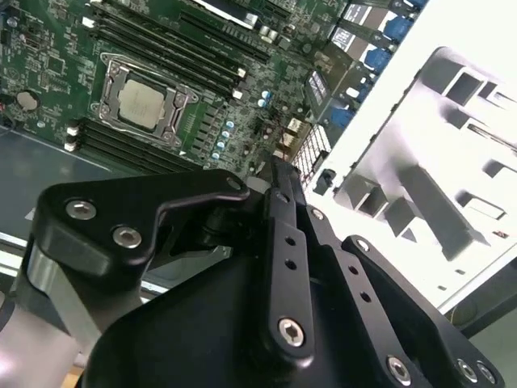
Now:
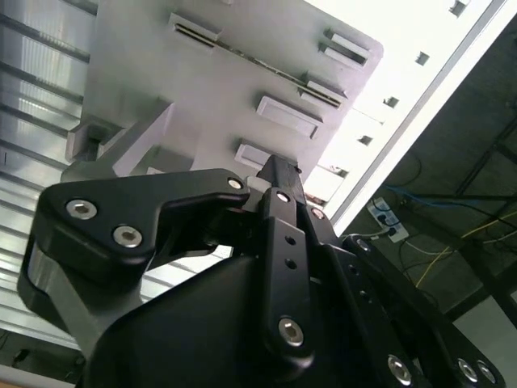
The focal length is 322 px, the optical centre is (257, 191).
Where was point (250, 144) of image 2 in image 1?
[475, 197]
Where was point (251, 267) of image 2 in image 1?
on the gripper
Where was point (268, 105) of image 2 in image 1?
[503, 172]
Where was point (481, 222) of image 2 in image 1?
out of view
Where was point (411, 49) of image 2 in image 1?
out of view
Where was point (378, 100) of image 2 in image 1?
out of view
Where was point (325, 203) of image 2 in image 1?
[508, 236]
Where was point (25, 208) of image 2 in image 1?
hidden
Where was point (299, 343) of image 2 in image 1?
on the gripper
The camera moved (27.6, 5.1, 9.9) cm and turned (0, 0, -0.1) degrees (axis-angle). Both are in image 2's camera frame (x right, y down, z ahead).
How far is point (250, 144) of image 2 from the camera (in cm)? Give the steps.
Same point in image 1: (475, 197)
Lens distortion: small
Corrected for the turn = (475, 197) rotated by (0, 0, 0.1) degrees = (475, 197)
Disparity in x = 475 - 250 = 225 px
Pixels from centre = 475 - 257 = 218 px
Depth = (focal length * move right - pixels from centre * move ahead) / disparity = (322 * 27.6 - 218 * 9.9) / 225 = (8887.2 - 2158.2) / 225 = 6729 / 225 = 29.9 cm
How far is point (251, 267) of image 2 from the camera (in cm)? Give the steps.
Same point in image 1: it moves with the camera, so can't triangulate
Estimated depth ~ 8.8 cm
